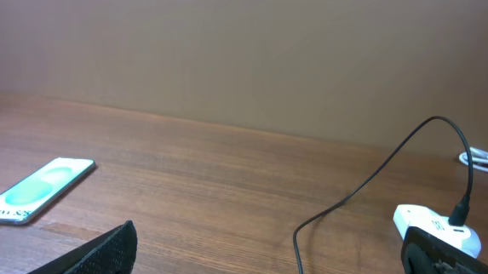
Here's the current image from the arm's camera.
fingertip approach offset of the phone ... 23.6 centimeters
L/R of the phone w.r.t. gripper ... left
